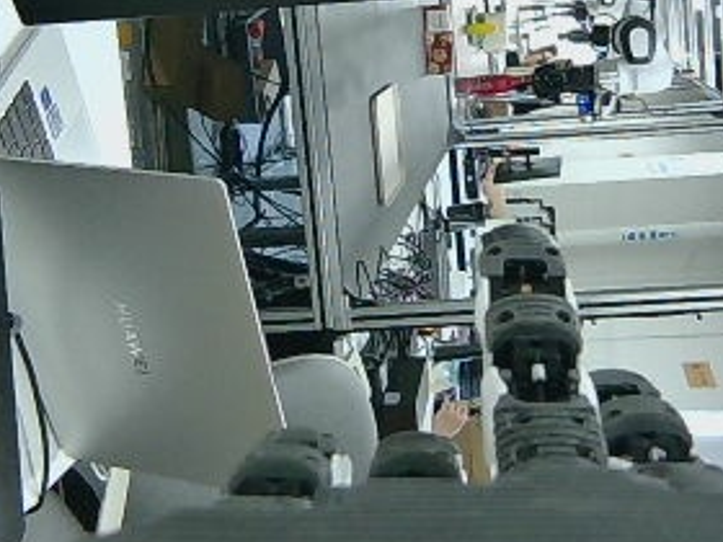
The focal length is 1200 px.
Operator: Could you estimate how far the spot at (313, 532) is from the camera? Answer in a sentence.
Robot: Looking through the camera, the spot at (313, 532) is about 96 mm away.
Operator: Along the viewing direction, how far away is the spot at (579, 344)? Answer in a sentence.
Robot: From where the picture was taken, the spot at (579, 344) is about 215 mm away.
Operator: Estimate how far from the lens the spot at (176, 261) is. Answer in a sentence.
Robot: Relative to the camera, the spot at (176, 261) sits at a depth of 825 mm.
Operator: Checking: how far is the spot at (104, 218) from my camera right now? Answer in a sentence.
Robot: The image puts the spot at (104, 218) at a depth of 840 mm.
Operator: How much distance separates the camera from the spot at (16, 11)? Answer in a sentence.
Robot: The spot at (16, 11) has a depth from the camera of 845 mm.
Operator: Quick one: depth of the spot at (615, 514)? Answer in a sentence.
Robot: Seen from the camera, the spot at (615, 514) lies at a depth of 94 mm.
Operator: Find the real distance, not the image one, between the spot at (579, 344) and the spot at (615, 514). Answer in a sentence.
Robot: As the crow flies, the spot at (579, 344) to the spot at (615, 514) is 123 mm.
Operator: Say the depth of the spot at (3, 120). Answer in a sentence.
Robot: The spot at (3, 120) is at a depth of 904 mm.
